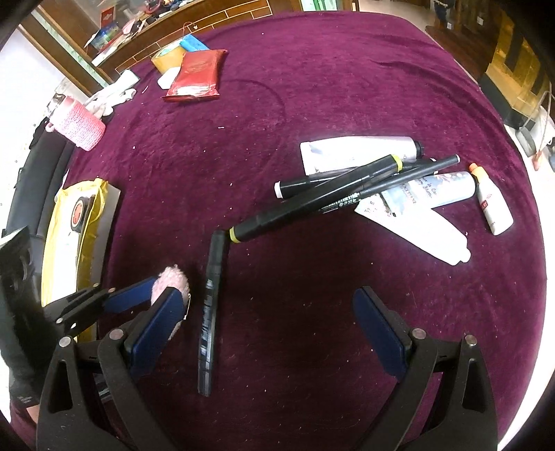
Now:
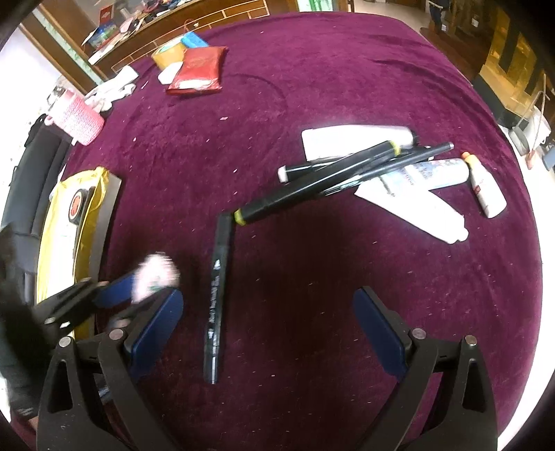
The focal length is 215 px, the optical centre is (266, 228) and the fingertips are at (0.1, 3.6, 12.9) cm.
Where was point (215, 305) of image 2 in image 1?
[207, 323]
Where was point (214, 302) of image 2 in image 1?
[206, 321]
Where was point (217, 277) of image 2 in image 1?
[210, 296]
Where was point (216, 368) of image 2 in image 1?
[209, 382]
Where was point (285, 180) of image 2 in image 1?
[281, 196]
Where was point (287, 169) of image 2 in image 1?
[283, 184]
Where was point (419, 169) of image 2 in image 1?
[422, 185]
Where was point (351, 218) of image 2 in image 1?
[349, 237]
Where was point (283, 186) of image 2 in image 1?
[279, 203]
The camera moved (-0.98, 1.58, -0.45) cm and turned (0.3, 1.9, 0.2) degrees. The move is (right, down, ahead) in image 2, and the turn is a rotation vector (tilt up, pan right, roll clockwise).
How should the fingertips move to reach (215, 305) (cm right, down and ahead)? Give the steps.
In image 1: (207, 323)
Lens distortion: too large to triangulate
Depth ~ 15.8 cm
Right of the camera ~ -4.0 cm
Down from the camera ~ 6.1 cm
From the fingertips = (right, down, depth) - fingertips = (-4.0, 6.1, 15.8) - (0.1, 3.6, 12.9) = (-4.1, 2.5, 2.9) cm
If I closed now, would that point be between the fingertips? no
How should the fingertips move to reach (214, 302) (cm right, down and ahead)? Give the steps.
In image 1: (206, 321)
Lens distortion: too large to triangulate
Depth ~ 15.9 cm
Right of the camera ~ -4.1 cm
Down from the camera ~ 5.9 cm
From the fingertips = (right, down, depth) - fingertips = (-4.1, 5.9, 15.9) - (0.1, 3.6, 12.9) = (-4.2, 2.3, 3.0) cm
If I closed now, would that point be between the fingertips? no
